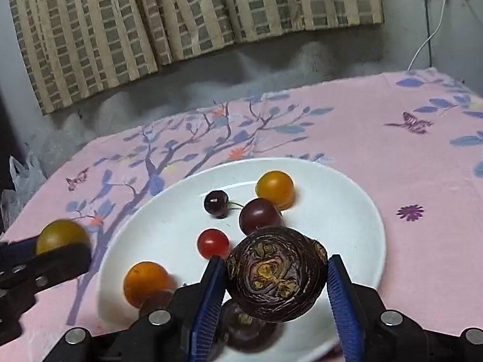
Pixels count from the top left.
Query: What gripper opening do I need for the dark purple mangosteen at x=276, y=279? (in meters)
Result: That'd be about 0.043 m.
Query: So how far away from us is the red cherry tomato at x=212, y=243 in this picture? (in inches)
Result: Depth: 9.7 in.
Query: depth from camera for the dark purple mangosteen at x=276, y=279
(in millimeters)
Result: 114 mm from the camera.
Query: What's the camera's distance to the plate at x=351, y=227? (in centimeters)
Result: It's roughly 24.8 cm from the lens.
